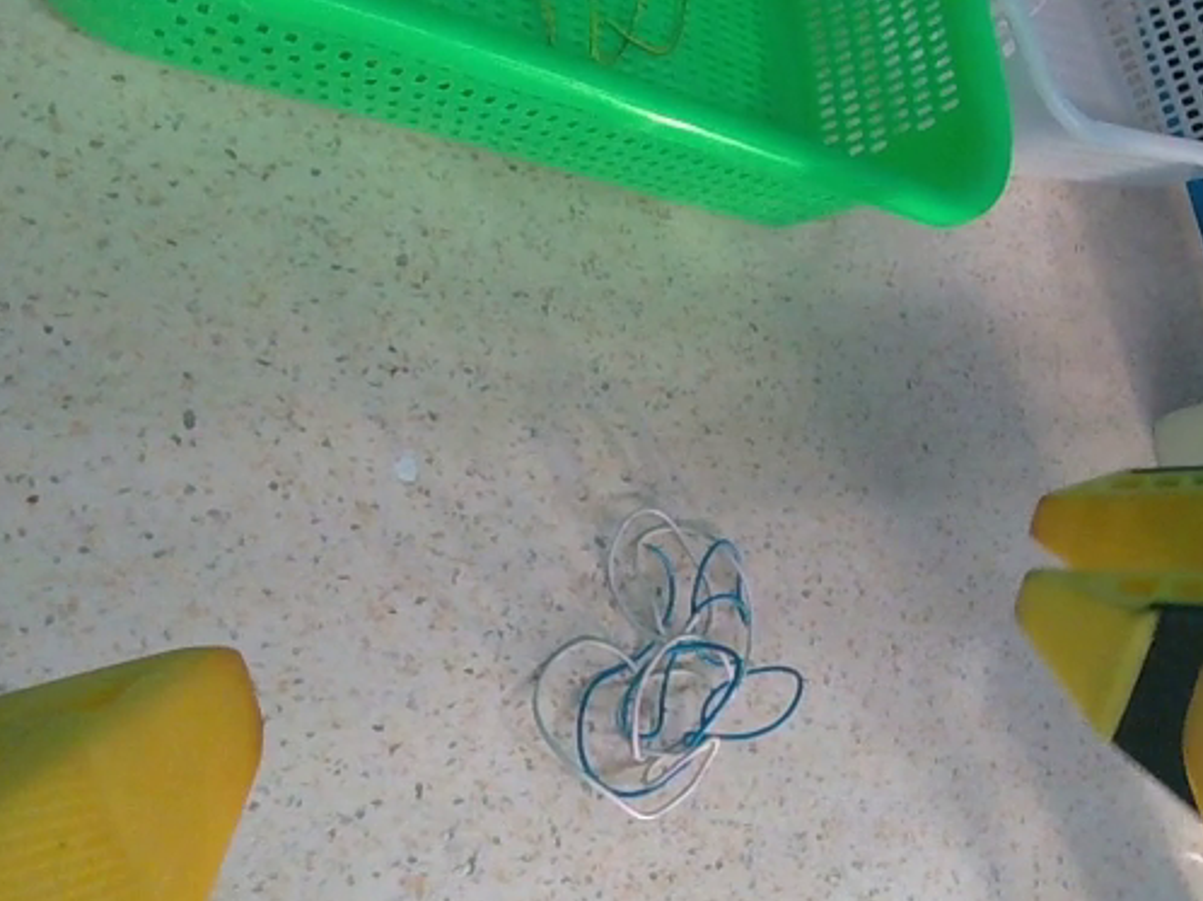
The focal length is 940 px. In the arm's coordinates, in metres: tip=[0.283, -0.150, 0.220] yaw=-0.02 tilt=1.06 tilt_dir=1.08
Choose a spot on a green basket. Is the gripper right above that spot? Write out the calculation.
Green basket: at (832, 83)
Where the gripper would land: (223, 738)
Gap right in the picture ≈ 0.203 m
Gap up in the picture ≈ 0.297 m
Picture right, in the arm's axes = (cos(yaw), sin(yaw)) = (cos(-0.02), sin(-0.02)) = (1.000, -0.020)
Picture up, in the arm's axes = (-sin(yaw), cos(yaw)) = (0.020, 1.000)
Move = gap right × picture right + gap up × picture up = 0.203 × (1.000, -0.020) + 0.297 × (0.020, 1.000) = (0.209, 0.293) m
Goal = tip + move = (0.283, -0.150) + (0.209, 0.293) = (0.492, 0.143) m
Distance to move = √(0.209² + 0.293²) = 0.360 m
Lined up (within 0.02 m)? 0.360 ≥ 0.02, so no
